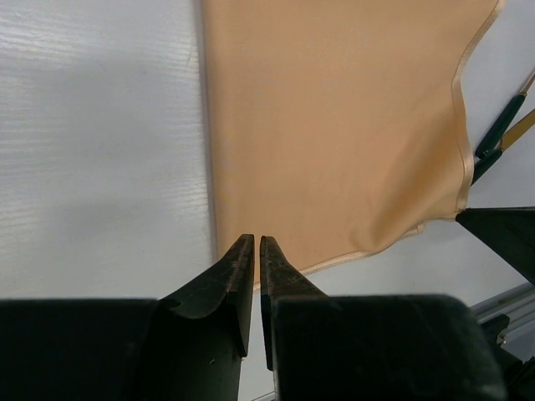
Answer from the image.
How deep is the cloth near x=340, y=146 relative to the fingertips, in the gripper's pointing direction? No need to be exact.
5 inches

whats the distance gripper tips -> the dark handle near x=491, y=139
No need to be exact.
13 inches

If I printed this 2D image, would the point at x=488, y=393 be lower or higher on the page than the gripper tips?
Lower

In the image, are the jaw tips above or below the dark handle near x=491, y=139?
Below

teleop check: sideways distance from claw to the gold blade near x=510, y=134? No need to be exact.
Right: 11 inches

